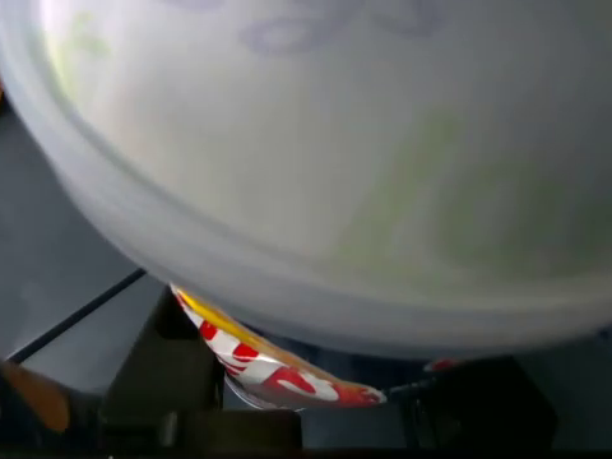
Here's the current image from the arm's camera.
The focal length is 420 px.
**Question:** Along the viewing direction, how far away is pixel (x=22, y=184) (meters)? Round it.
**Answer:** 0.28 m

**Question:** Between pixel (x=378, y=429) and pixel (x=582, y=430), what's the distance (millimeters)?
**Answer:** 109 mm

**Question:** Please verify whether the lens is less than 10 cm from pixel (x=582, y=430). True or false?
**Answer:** False

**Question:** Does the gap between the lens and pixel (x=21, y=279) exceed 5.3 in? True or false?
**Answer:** True

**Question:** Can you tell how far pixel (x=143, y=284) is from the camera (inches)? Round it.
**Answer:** 10 in

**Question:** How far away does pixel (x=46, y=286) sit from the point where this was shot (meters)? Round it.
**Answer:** 0.25 m

